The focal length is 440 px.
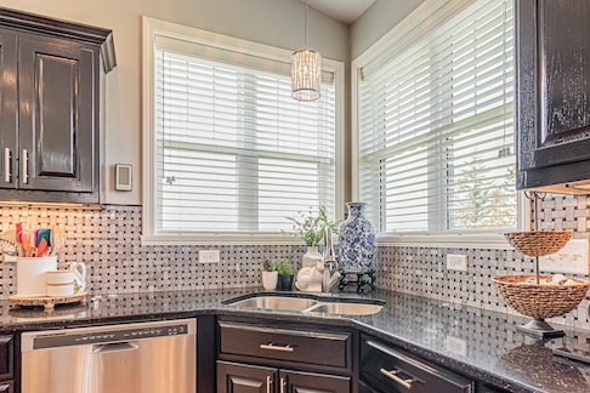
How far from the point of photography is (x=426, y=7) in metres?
2.34

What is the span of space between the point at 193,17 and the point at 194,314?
5.89ft

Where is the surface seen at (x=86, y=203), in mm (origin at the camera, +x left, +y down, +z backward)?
(985, 35, -2140)

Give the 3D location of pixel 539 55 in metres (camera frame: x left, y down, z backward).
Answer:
(-0.75, -0.43, -1.32)

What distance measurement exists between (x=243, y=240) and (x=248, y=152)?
1.88ft

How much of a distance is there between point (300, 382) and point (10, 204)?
5.39ft

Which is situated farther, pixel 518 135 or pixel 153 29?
pixel 153 29

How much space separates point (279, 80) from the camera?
2965 mm

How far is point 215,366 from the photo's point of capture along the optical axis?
197 cm

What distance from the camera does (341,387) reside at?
1.70m

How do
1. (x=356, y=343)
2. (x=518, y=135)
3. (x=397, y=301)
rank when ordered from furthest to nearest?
(x=397, y=301) → (x=356, y=343) → (x=518, y=135)

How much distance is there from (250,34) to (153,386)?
6.98 feet

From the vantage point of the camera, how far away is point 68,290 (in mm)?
2068

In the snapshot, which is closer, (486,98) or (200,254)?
(486,98)

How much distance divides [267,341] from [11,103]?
5.04 ft

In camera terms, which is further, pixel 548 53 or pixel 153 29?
pixel 153 29

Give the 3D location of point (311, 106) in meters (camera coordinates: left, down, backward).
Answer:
(-0.12, -0.62, -3.05)

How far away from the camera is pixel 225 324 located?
1.97 m

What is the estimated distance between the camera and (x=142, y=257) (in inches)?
98.5

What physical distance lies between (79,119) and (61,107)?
0.09 meters

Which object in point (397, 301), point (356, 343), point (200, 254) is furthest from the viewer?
point (200, 254)

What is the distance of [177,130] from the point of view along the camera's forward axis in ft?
8.82

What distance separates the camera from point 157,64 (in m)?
2.66
